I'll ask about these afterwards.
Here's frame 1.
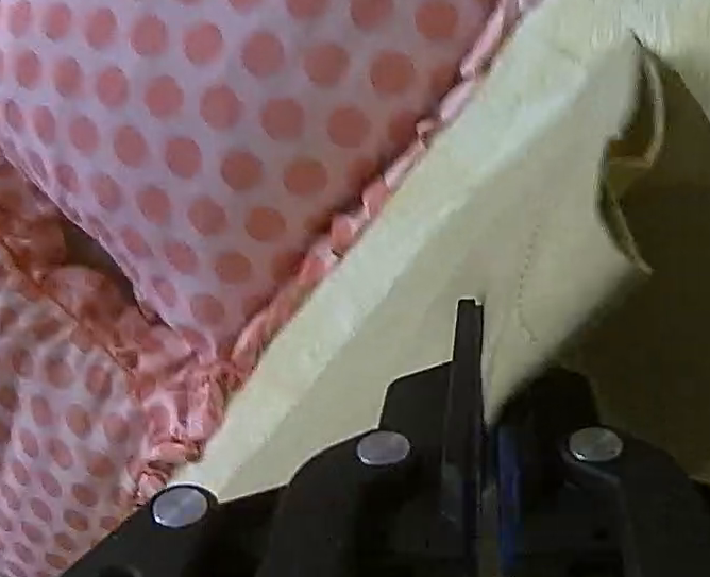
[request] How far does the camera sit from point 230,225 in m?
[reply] 0.443m.
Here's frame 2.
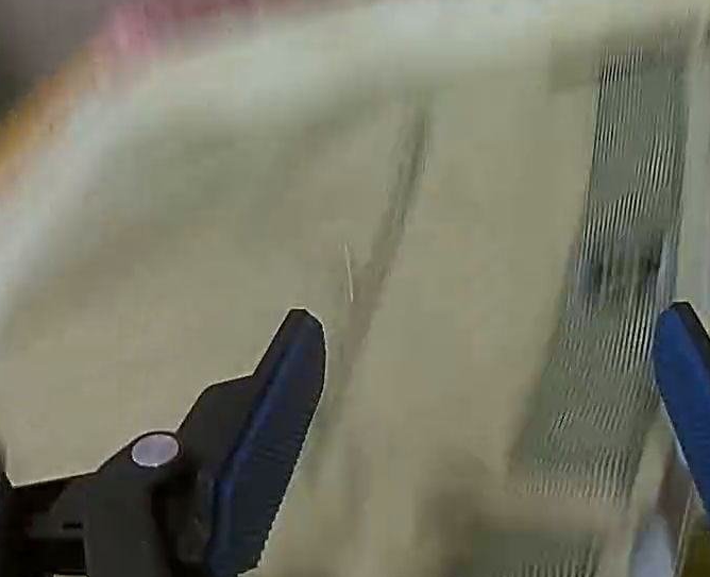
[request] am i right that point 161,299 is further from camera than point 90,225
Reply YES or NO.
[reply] NO.
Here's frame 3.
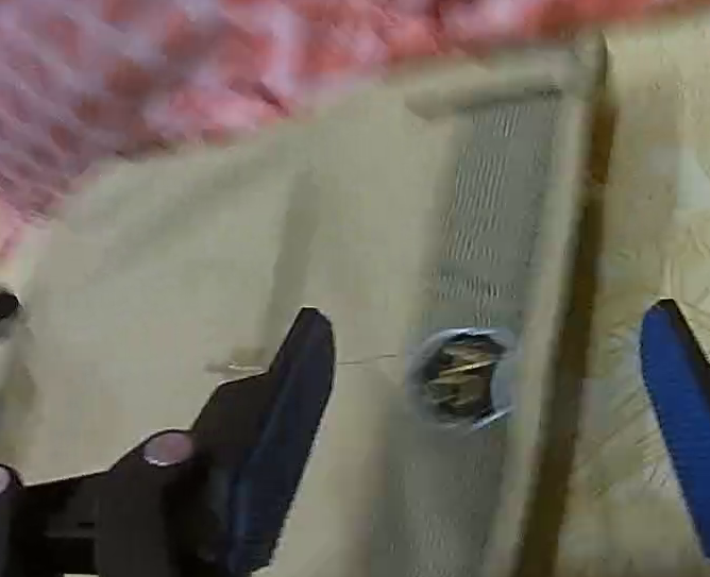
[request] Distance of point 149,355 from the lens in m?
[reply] 0.283m.
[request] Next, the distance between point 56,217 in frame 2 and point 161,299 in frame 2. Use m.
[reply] 0.167m.
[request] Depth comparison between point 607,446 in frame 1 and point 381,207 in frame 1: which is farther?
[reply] Point 381,207 in frame 1.
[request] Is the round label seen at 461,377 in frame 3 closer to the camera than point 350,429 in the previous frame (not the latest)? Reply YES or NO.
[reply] YES.
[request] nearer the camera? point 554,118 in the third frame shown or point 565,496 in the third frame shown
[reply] Point 565,496 in the third frame shown.
